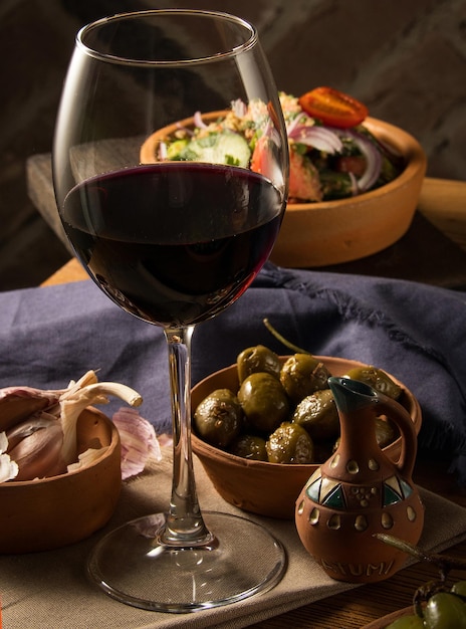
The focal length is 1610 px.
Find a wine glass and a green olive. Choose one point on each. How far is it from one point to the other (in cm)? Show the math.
Wine glass: pixel (174, 255), depth ≈ 56.3 cm
Green olive: pixel (263, 402), depth ≈ 65.3 cm
Difference in the image plane ≈ 6.5 cm
Depth difference = 65.3 − 56.3 = 9.0 cm
Total distance = √(difference in the image plane² + depth difference²) = √(6.5² + 9.0²) = 11.1 cm
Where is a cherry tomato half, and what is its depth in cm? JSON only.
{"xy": [333, 108], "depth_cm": 93.3}
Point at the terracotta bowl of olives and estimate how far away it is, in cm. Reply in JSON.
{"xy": [278, 426], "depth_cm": 65.5}
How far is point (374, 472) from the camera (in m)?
0.59
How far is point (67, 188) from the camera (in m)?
0.57
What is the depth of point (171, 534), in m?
0.64
